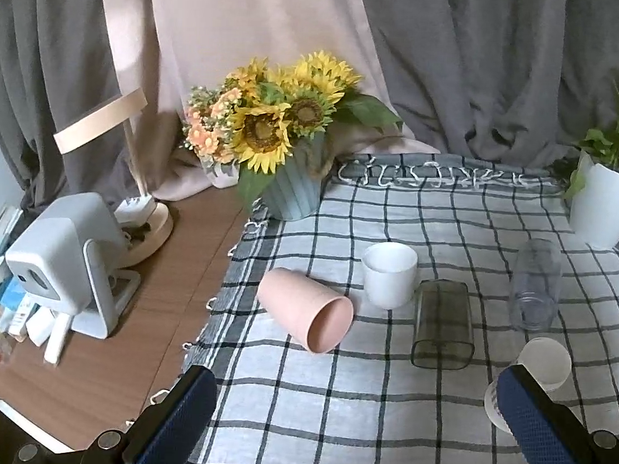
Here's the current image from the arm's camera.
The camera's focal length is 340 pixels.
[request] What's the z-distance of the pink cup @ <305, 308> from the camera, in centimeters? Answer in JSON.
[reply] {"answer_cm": 36.1}
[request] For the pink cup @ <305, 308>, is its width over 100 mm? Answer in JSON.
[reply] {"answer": false}
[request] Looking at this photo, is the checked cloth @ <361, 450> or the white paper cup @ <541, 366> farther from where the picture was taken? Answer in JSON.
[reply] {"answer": "checked cloth"}
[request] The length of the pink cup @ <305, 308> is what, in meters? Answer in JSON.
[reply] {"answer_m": 0.121}
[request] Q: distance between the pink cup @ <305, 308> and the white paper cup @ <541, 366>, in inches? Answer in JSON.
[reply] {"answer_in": 9.6}
